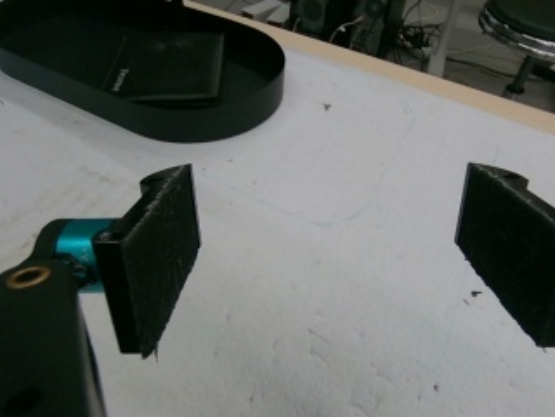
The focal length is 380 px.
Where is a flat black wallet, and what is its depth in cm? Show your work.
Location: (163, 66)
Edge pixels: (122, 66), (221, 66)
Apparent span = 221 − 122 = 99 px
Physical span ≈ 8.6 cm
Depth = focal length × physical span ÷ apparent span = 380 × 8.6 ÷ 99 = 33.0 cm
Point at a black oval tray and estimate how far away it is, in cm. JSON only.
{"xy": [191, 119], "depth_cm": 26.9}
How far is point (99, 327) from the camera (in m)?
0.186
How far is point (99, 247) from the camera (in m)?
0.071
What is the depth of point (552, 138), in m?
0.319
